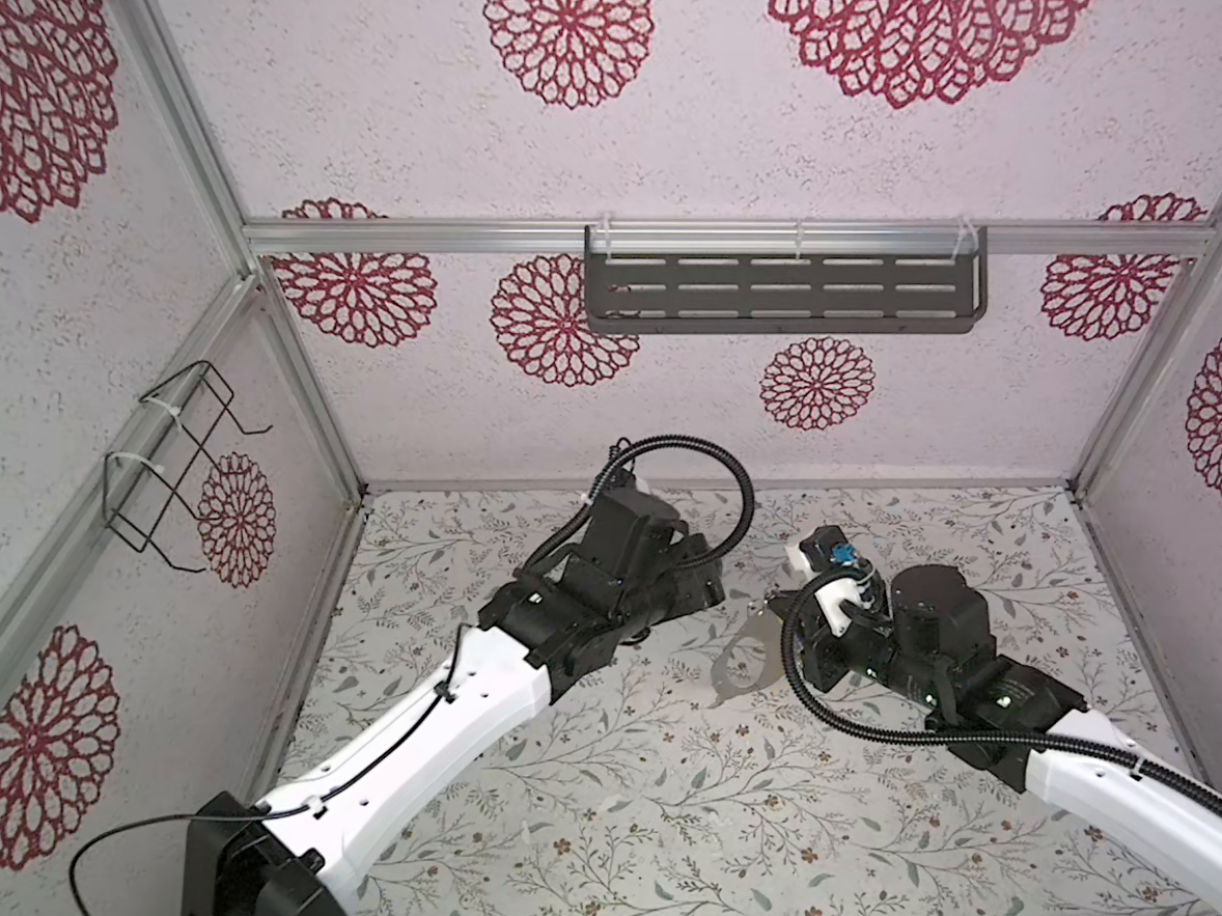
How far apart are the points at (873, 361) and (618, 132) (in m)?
0.473
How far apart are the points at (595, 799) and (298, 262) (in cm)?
77.2
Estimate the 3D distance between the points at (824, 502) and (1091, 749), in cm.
73.8
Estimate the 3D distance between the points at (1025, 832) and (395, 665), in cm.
80.8
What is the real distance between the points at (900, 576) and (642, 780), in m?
0.469
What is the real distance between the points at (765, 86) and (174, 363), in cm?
70.9
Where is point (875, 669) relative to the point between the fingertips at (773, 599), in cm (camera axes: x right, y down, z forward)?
7.3, 5.4, -11.3
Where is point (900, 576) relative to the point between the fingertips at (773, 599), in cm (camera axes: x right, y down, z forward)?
8.0, -2.6, -16.5
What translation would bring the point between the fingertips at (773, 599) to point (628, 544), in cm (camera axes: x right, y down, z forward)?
-12.9, -5.1, -19.5
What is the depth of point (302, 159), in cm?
88.7
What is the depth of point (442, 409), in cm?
116.8
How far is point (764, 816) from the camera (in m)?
0.899
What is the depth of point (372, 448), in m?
1.223
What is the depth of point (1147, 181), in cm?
91.5
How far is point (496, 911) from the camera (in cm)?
83.4
